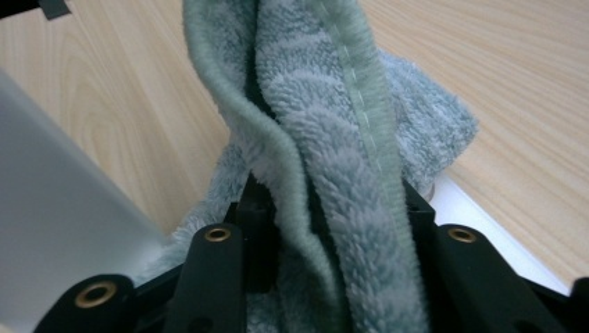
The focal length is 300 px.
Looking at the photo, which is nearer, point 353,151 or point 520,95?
point 353,151

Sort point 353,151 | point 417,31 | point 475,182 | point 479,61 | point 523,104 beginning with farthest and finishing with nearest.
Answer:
point 417,31 → point 479,61 → point 523,104 → point 475,182 → point 353,151

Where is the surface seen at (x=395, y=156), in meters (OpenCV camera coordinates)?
(0.023, -0.002, 0.068)

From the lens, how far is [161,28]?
253 mm

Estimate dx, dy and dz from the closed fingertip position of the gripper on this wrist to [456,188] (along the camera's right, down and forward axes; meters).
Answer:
(0.069, 0.004, 0.032)

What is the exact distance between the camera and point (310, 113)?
0.066 m

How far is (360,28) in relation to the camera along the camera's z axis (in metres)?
0.067

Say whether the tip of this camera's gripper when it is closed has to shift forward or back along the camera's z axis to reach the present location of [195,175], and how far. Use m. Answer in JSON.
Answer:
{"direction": "forward", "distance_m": 0.048}

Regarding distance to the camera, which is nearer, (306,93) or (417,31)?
(306,93)

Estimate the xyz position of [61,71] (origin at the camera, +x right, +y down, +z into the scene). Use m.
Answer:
(-0.176, -0.072, 0.227)

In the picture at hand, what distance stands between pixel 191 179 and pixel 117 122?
2.87 inches

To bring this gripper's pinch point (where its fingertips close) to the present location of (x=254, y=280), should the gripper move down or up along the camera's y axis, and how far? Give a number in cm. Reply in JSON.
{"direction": "down", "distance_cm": 2.1}

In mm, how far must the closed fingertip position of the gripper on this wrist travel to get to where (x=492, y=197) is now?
88

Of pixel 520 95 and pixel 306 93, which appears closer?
pixel 306 93

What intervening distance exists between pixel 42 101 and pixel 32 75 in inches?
1.52

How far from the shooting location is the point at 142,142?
0.582 feet

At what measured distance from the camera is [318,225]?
2.57 inches

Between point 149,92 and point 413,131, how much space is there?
17.7 centimetres

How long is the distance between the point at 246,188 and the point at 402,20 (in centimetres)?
21.7

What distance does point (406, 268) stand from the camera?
0.200 feet

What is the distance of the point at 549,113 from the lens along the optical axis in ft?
0.548

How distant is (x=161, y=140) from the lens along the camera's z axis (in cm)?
17.7

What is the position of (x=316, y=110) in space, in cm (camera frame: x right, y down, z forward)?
(0.5, -1.2, 6.6)

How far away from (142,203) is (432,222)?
13.7 centimetres

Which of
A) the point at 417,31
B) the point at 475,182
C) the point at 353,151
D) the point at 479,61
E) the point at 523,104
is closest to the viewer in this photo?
the point at 353,151

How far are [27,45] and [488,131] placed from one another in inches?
13.89

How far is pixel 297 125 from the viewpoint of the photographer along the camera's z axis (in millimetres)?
65
